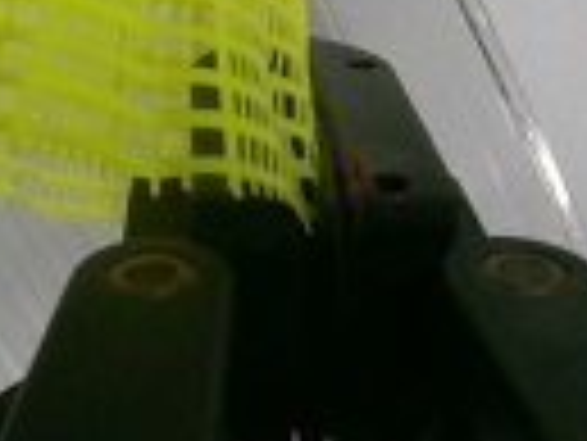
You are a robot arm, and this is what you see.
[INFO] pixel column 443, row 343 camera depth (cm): 8.3
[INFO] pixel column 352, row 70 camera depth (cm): 11.6
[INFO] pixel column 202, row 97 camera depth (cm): 9.4
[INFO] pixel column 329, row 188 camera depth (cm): 9.6
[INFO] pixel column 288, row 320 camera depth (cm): 9.0
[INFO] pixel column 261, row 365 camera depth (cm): 9.0
